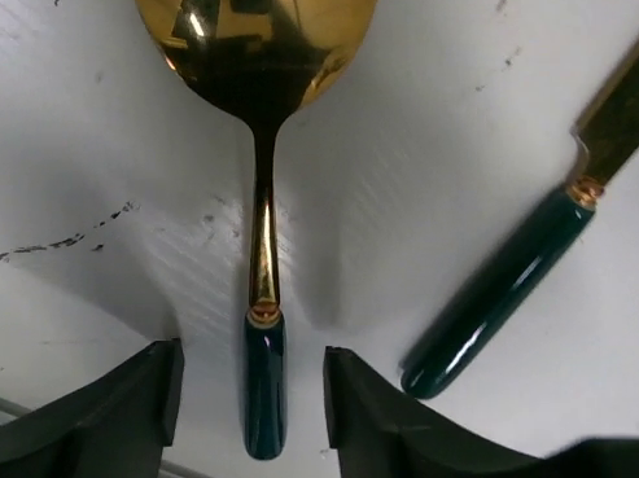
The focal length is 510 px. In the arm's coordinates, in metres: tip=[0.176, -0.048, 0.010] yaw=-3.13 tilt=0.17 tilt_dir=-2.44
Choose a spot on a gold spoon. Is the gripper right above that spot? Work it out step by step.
Gold spoon: pixel (265, 372)
Where the gripper would land: (248, 355)
Gap right in the image ≈ 0.005 m
Gap up in the image ≈ -0.001 m
Image right, in the arm's axes = (cos(yaw), sin(yaw)) = (cos(-3.13), sin(-3.13)) = (-1.000, -0.012)
Image up, in the arm's axes = (-sin(yaw), cos(yaw)) = (0.012, -1.000)
Move = gap right × image right + gap up × image up = 0.005 × (-1.000, -0.012) + (-0.001) × (0.012, -1.000) = (-0.005, 0.001) m
Goal = tip + move = (0.176, -0.048) + (-0.005, 0.001) = (0.171, -0.047) m
Length of the move = √((-0.005)² + 0.001²) = 0.005 m
Lined up (within 0.02 m)? 0.005 < 0.02, so yes
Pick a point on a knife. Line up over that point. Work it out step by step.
Knife: pixel (503, 288)
Where the gripper would land: (248, 355)
Gap right in the image ≈ 0.071 m
Gap up in the image ≈ 0.021 m
Image right, in the arm's axes = (cos(yaw), sin(yaw)) = (cos(-3.13), sin(-3.13)) = (-1.000, -0.012)
Image up, in the arm's axes = (-sin(yaw), cos(yaw)) = (0.012, -1.000)
Move = gap right × image right + gap up × image up = 0.071 × (-1.000, -0.012) + 0.021 × (0.012, -1.000) = (-0.071, -0.022) m
Goal = tip + move = (0.176, -0.048) + (-0.071, -0.022) = (0.105, -0.070) m
Length of the move = √((-0.071)² + (-0.022)²) = 0.074 m
Already lined up (within 0.02 m)? 0.074 ≥ 0.02, so no
